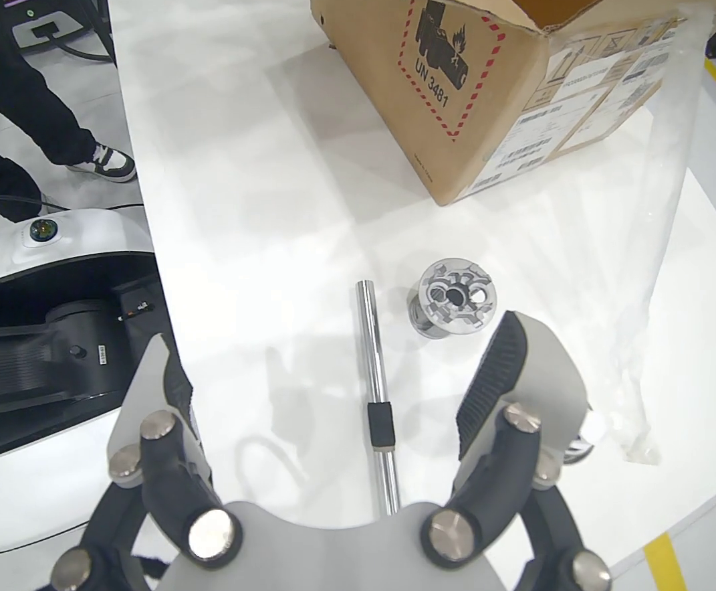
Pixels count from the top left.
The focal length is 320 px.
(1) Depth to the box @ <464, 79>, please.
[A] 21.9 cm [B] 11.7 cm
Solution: A
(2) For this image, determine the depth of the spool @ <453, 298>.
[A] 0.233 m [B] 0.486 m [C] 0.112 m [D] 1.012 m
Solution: A
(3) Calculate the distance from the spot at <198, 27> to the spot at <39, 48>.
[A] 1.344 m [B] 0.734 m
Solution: A
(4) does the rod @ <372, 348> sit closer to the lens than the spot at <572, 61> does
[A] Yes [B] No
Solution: B
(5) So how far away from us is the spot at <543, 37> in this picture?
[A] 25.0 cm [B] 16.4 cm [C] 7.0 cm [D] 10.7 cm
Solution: B
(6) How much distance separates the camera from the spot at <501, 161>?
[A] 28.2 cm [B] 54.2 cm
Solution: A
